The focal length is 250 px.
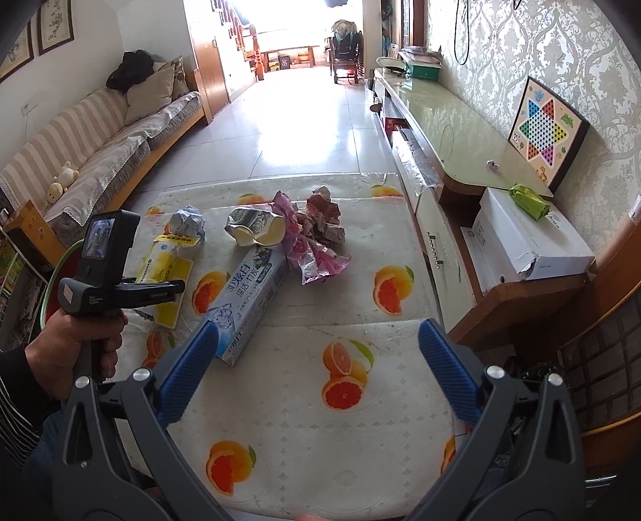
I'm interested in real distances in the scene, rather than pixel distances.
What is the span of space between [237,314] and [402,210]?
287mm

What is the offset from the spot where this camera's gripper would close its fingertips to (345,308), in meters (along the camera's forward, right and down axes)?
(0.151, 0.029, 0.030)

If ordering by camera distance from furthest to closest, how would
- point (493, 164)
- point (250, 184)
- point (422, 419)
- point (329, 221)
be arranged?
point (493, 164) > point (250, 184) > point (329, 221) > point (422, 419)

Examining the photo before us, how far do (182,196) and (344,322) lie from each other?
0.416 metres

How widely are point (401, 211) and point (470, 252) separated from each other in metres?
0.296

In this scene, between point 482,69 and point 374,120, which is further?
point 374,120

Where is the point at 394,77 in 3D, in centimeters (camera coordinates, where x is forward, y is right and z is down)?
(119.1, 46.1, -106.5)

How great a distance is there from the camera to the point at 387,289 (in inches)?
11.45

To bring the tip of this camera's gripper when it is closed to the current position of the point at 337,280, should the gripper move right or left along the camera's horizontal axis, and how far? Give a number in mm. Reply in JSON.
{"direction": "right", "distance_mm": 22}

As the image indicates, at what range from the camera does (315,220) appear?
32.0 cm

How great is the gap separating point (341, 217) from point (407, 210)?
0.109 meters

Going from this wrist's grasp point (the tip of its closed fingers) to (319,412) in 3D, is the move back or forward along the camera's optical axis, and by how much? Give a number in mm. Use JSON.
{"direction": "forward", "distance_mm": 79}

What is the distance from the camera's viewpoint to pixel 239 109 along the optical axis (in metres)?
2.098

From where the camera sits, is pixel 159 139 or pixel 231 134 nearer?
pixel 159 139

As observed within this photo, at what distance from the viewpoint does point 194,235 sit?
1.116 ft

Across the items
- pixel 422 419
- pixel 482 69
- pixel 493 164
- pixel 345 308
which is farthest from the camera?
pixel 482 69

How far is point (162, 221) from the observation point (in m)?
0.412

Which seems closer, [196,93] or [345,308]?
[345,308]

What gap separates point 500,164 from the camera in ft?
1.783

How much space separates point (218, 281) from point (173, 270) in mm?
70

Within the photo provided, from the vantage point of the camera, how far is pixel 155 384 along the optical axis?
6.0 centimetres

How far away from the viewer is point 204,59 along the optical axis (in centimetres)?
162.1

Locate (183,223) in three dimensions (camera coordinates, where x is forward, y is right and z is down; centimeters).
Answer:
(32.9, -20.3, -4.1)

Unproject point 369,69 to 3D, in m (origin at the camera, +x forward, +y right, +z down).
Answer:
(2.297, 0.605, -2.161)

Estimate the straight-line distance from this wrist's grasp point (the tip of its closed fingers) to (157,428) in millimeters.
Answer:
99

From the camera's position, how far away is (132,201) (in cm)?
124.2

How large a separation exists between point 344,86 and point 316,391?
9.737ft
